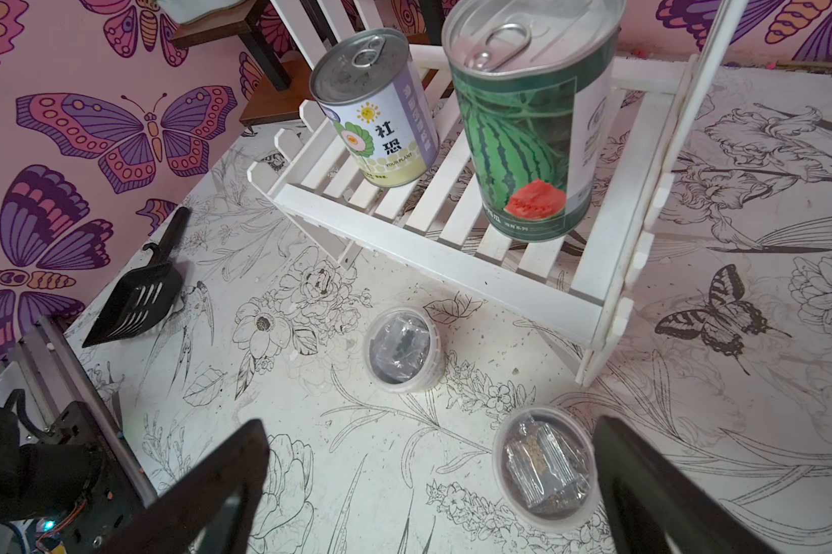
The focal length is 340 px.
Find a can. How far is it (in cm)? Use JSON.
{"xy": [364, 82], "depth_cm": 22.7}
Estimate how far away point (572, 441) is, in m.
0.231
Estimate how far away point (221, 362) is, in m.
0.419
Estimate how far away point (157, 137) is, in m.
0.604
